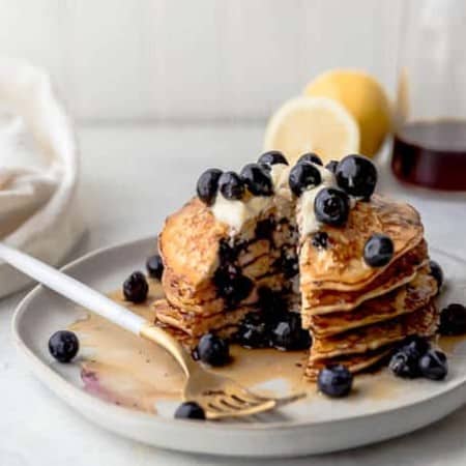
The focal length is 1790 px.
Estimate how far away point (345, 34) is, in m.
1.19
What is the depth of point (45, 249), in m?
0.93
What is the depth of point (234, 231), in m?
0.83
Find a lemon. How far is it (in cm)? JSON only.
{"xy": [312, 129], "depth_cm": 105.8}
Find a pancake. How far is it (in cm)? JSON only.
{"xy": [376, 308], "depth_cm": 80.1}
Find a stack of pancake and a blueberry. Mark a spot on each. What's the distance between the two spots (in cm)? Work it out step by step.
Stack of pancake: pixel (366, 291), depth ≈ 79.4 cm
Blueberry: pixel (356, 176), depth ≈ 82.1 cm
Offset in the image plane ≈ 5.2 cm
Depth offset = 82.1 - 79.4 = 2.7 cm
Straight-line distance = √(offset in the image plane² + depth offset²) = √(5.2² + 2.7²) = 5.9 cm
